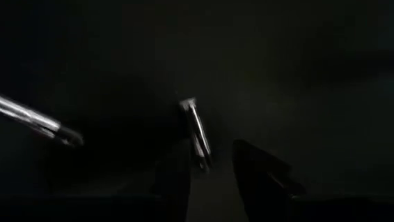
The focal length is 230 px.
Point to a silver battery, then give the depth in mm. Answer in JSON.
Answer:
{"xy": [196, 133], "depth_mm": 130}

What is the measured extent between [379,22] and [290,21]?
0.261 ft

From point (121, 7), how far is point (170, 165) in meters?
0.090

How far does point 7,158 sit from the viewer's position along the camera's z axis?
10.7 cm

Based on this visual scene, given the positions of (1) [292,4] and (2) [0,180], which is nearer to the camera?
(2) [0,180]

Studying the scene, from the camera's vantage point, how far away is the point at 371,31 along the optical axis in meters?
0.170

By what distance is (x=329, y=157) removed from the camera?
16.6 centimetres

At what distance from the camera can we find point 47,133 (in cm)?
11.0

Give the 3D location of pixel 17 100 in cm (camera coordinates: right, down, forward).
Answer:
(-8.8, -0.5, 10.7)

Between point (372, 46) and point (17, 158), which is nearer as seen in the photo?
point (17, 158)

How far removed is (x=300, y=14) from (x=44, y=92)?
162 mm

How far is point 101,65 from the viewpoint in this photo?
4.62 inches

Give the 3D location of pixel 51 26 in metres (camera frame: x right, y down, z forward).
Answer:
(-0.073, -0.042, 0.109)

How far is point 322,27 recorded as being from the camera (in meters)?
0.157

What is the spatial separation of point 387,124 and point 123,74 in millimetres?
202

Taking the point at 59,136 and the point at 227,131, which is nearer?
the point at 59,136

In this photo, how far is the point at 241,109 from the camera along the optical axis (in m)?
0.143

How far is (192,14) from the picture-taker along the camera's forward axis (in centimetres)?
13.0
